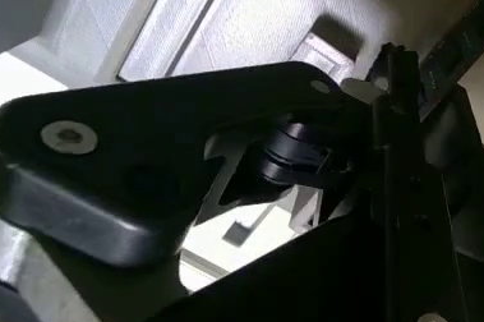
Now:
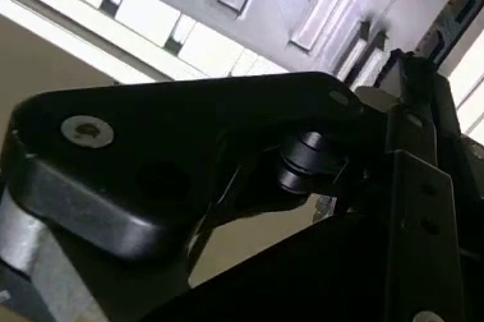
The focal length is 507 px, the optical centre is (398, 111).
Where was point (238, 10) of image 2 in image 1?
hidden
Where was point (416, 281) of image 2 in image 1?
on the gripper
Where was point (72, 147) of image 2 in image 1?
on the gripper
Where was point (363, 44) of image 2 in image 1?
hidden
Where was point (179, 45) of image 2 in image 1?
hidden
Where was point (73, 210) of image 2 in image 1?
on the gripper
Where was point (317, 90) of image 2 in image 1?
on the gripper
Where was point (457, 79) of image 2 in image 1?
out of view
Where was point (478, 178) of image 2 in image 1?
on the gripper
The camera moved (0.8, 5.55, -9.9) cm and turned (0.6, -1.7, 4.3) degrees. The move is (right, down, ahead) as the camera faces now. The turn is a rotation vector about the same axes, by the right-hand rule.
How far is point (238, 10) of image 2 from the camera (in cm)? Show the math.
In image 1: hidden, so can't triangulate
Depth by eye ≈ 27.2 cm
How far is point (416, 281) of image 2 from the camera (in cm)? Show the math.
In image 1: it moves with the camera, so can't triangulate
Depth by eye ≈ 6.9 cm
